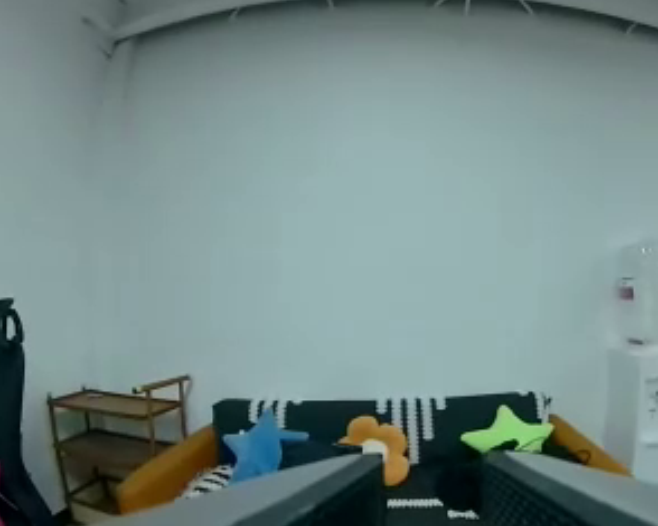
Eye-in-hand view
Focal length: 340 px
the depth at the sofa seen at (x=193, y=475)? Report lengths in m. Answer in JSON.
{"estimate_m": 1.23}
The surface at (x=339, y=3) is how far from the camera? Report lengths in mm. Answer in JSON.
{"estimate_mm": 1637}
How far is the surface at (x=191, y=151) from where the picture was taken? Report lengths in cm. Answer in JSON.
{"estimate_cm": 172}
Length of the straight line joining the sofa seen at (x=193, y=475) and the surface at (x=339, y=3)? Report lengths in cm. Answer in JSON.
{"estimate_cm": 233}
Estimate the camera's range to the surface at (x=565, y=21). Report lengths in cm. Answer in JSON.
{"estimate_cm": 136}
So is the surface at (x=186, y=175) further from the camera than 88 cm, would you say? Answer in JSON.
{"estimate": true}
